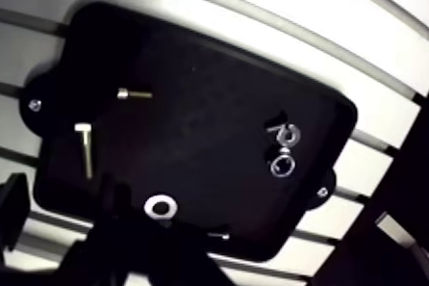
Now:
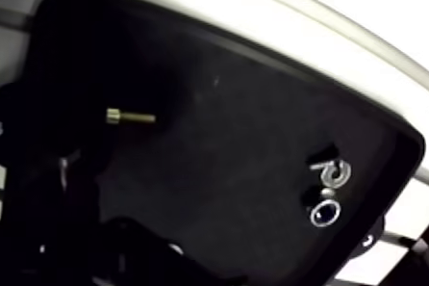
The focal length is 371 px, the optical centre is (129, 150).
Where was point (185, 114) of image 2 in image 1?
[173, 92]
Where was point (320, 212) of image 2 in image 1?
[278, 165]
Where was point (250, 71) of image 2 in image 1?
[218, 60]
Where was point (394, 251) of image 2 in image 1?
[352, 208]
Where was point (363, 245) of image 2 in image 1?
[317, 195]
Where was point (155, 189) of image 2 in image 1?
[153, 150]
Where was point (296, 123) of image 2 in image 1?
[254, 97]
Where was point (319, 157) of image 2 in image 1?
[274, 122]
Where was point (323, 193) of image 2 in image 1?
[280, 151]
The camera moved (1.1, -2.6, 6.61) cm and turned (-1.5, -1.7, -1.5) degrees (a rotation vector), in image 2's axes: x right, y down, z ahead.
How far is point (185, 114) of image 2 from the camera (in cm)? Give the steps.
Match in image 1: (173, 92)
Lens distortion: small
Corrected for the turn = (173, 92) rotated by (1.5, 1.7, 1.5) degrees = (186, 83)
Shift in y = 83 - 114 = -31 px
Pixels from centre = 83 - 150 = -67 px
Depth = (focal length * move down - pixels from centre * move ahead) / shift = (371 * (-2.6) - (-67) * 6.61) / (-31) = (-964.6 - (-442.87)) / (-31) = -521.73 / (-31) = 16.8 cm
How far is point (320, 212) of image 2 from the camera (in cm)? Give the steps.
Match in image 1: (278, 165)
Lens distortion: too large to triangulate
Depth by eye ≈ 17.9 cm
